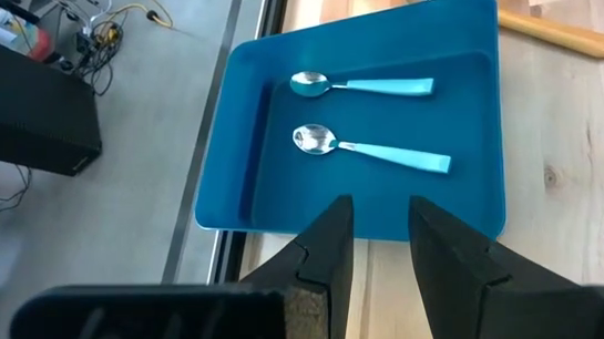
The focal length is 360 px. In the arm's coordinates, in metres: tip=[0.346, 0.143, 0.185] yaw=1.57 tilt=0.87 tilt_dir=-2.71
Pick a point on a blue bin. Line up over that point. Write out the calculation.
Blue bin: pixel (478, 184)
Where the gripper would land: (479, 265)
Offset right in the picture: about 0.008 m
Offset up in the picture: about 0.061 m
Picture right, in the arm's axes = (cos(yaw), sin(yaw)) = (cos(1.57), sin(1.57)) = (0.001, 1.000)
Picture up, in the arm's axes = (-sin(yaw), cos(yaw)) = (-1.000, 0.001)
Move = offset right * picture right + offset up * picture up = 0.008 * (0.001, 1.000) + 0.061 * (-1.000, 0.001) = (-0.061, 0.008) m
New position = tip + move = (0.346, 0.143) + (-0.061, 0.008) = (0.285, 0.151) m
Distance to move = sqrt((-0.061)^2 + 0.008^2) = 0.062 m
Lined up already (within 0.02 m)? 0.062 >= 0.02, so no
